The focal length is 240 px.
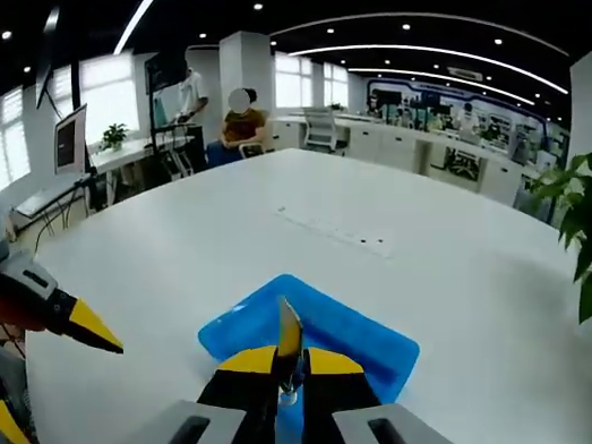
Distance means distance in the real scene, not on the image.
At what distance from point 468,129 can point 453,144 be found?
2.205 metres

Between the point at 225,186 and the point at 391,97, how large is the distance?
484.3cm

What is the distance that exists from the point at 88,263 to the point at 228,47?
472.8cm

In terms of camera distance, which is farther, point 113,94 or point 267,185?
point 113,94

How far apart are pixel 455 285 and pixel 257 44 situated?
4846mm

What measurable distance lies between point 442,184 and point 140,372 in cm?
93.3

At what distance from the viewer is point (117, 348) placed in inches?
4.49

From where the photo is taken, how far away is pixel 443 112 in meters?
3.800

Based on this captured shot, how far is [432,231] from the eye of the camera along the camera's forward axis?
17.64 inches

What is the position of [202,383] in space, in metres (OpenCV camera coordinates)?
(-0.093, 0.160, 0.185)

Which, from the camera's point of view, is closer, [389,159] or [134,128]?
[389,159]

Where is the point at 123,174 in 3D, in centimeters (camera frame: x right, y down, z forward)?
(-204.8, -58.4, 228.5)

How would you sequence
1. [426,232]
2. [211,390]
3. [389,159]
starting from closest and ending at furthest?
[211,390] → [426,232] → [389,159]

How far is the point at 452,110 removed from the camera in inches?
145.41

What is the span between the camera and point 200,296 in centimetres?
29.7

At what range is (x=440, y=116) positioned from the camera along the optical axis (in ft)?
12.661

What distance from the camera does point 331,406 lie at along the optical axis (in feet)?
0.189

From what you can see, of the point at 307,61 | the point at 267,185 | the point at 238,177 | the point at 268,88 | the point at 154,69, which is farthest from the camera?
the point at 307,61

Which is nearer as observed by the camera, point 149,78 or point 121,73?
point 149,78

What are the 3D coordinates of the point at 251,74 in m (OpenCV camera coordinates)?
(-0.794, -2.743, 3.767)

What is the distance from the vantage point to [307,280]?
33.0 cm

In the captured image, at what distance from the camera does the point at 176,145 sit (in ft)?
6.398

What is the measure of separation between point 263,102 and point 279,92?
0.919m
